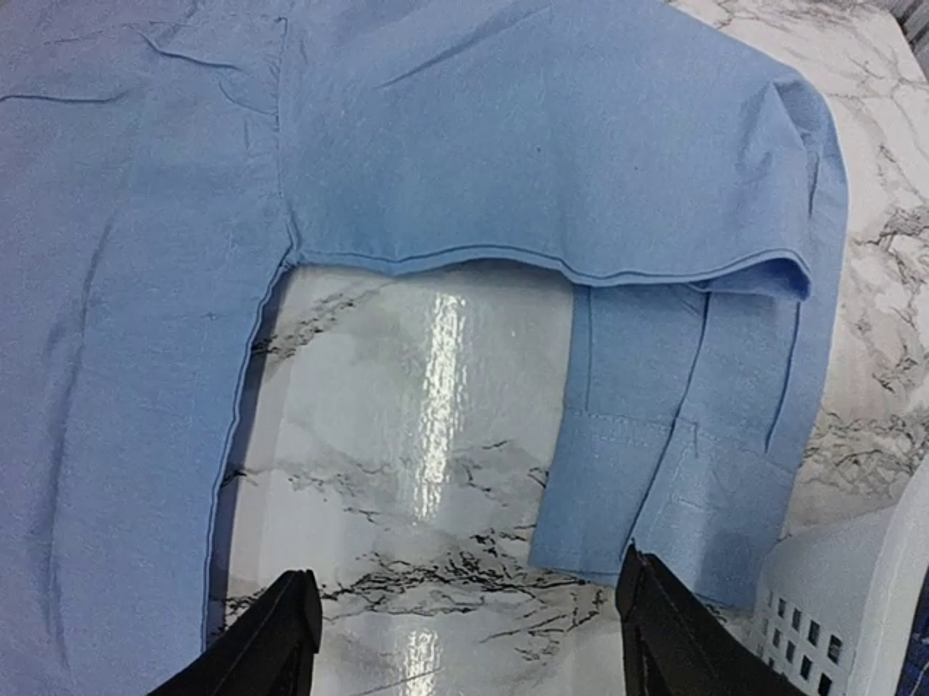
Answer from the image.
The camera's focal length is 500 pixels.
1. If a spotlight crossed the photo starting at the right edge, would it light the white basket seen at <839, 586> before or after lighting the centre?
Before
2. Hooking the blue cloth seen at <198, 148> and towing it leftward across the picture would take it which way, toward the centre or away from the centre?
Away from the centre
